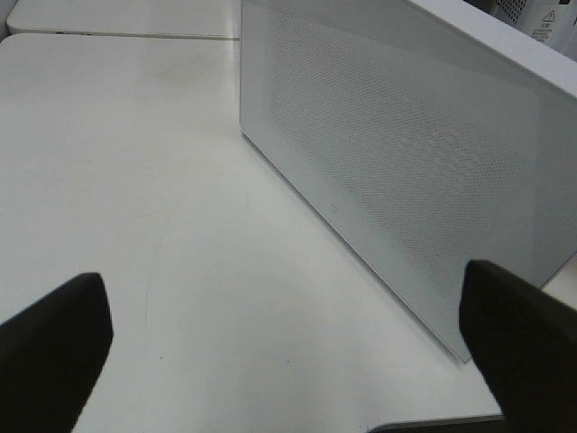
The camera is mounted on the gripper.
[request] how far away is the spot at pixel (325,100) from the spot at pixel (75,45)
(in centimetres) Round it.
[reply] My estimate is 47 centimetres.
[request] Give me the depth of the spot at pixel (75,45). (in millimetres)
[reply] The camera is 669 millimetres from the spot at pixel (75,45).
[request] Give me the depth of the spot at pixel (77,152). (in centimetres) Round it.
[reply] It's 52 centimetres away.
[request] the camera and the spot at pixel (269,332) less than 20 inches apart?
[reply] Yep.
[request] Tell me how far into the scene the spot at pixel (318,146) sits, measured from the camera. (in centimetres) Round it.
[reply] I'd estimate 42 centimetres.
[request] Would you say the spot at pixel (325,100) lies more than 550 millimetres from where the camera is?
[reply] Nope.
